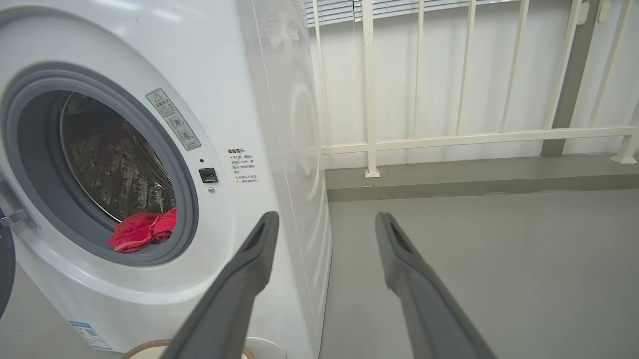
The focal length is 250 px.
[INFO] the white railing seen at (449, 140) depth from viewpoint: 115.7 centimeters
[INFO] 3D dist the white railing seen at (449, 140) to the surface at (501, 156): 36.5 centimeters
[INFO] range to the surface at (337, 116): 126.3 centimeters
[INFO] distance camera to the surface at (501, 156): 127.0 centimeters
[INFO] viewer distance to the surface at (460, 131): 114.0 centimeters
